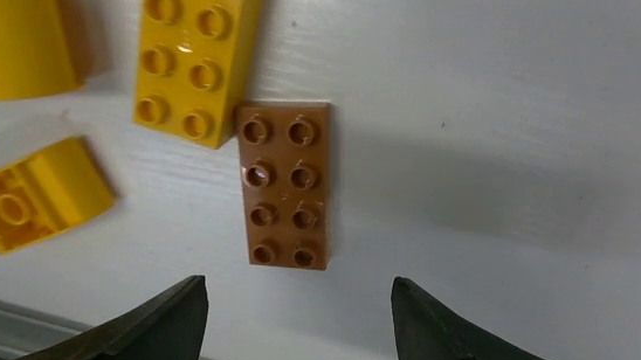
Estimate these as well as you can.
Operator: Is the gripper lined up with the yellow brick to within 4 centimetres?
Robot: no
